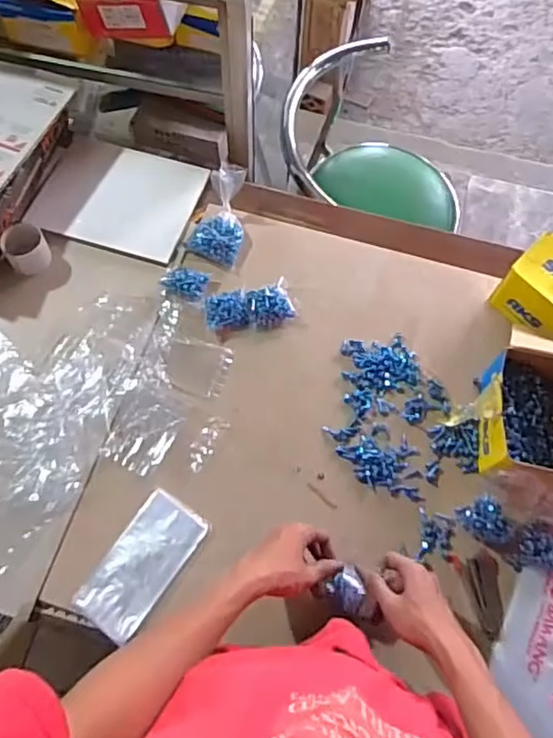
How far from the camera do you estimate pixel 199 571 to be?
792 mm

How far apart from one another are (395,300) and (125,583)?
0.521 metres

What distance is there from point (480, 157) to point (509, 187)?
189mm

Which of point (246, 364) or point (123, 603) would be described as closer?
point (123, 603)

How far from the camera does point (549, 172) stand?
6.423ft

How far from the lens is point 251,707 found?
42.8 centimetres

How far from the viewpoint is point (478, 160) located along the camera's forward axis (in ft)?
6.592

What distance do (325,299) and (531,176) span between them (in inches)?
55.46

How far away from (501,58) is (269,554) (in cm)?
251.0

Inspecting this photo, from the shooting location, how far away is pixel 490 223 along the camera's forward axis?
1.832m

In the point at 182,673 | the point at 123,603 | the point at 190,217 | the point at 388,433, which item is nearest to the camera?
the point at 182,673

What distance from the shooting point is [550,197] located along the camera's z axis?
188.3cm

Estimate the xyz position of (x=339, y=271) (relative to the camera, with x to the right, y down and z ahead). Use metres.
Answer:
(0.096, -0.151, 0.910)

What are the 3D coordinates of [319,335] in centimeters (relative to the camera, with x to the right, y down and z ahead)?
(6.2, -5.3, 88.3)

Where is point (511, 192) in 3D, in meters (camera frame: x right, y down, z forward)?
(0.756, -0.569, 1.893)

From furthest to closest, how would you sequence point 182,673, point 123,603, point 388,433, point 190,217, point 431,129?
point 431,129
point 190,217
point 388,433
point 123,603
point 182,673

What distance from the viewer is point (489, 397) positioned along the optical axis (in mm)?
781

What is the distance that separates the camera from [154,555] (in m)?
0.779

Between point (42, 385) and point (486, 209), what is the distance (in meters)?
1.494

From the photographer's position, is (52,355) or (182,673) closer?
(182,673)

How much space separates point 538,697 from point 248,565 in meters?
0.372

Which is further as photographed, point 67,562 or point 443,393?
point 443,393

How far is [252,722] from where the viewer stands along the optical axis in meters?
0.392
